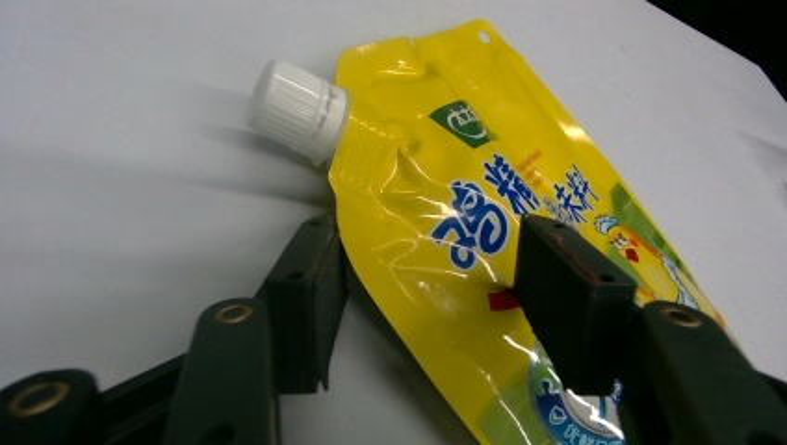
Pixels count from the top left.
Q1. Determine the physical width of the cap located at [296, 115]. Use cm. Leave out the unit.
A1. 2.4

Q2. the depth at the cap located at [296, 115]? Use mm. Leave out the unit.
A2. 105

